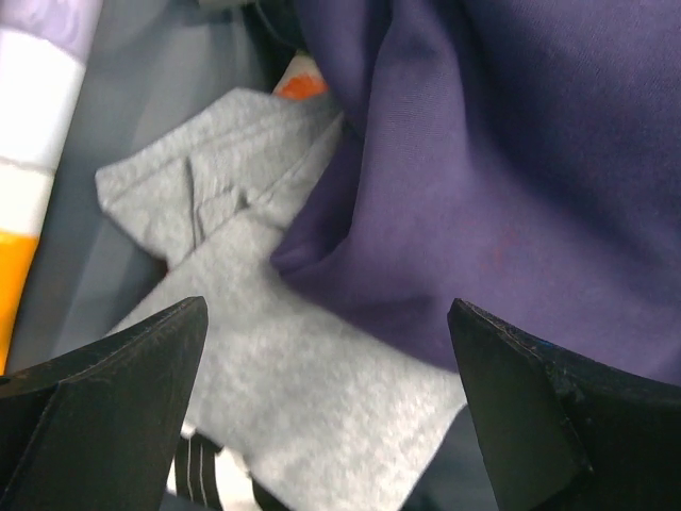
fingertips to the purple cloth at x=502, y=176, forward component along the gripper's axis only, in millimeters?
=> 48 millimeters
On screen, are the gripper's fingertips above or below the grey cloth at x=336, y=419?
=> above
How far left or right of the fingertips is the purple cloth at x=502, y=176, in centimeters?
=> right by 7 centimeters
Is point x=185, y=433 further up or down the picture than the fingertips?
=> down
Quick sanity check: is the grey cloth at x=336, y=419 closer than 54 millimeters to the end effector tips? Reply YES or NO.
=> NO
